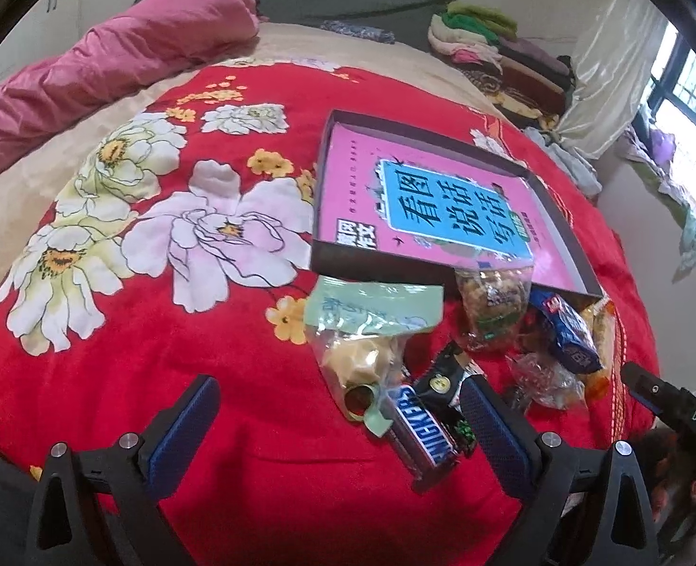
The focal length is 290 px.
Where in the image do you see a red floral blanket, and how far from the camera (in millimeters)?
[169, 377], 140 millimeters

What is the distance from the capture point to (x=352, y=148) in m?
0.306

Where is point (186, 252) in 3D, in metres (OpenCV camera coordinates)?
(-0.106, -0.021, 0.173)

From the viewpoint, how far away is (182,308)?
15.7cm

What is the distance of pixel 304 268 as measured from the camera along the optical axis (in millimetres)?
194

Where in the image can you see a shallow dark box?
(378, 263)

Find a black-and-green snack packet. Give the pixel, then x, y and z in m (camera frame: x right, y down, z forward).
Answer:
(449, 386), at (0.057, 0.057, 0.149)

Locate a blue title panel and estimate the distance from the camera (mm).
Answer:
(449,210), 278 mm

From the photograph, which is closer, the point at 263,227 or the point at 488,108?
the point at 263,227

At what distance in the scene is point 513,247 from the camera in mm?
272

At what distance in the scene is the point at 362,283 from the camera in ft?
0.609

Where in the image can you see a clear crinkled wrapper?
[544,377]

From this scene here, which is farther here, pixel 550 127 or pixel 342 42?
pixel 550 127

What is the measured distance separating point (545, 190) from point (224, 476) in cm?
46.5

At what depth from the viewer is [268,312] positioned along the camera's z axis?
16.4cm

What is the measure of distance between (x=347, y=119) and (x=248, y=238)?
0.212m

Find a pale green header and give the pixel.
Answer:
[368, 329]

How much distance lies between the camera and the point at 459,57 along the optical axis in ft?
3.952

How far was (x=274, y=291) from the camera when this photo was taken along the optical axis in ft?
0.552

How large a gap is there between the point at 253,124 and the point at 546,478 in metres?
0.348

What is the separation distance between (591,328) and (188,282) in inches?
13.34

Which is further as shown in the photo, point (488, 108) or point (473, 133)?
point (488, 108)

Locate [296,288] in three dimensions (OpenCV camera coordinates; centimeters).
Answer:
(-3.0, 0.3, 17.4)
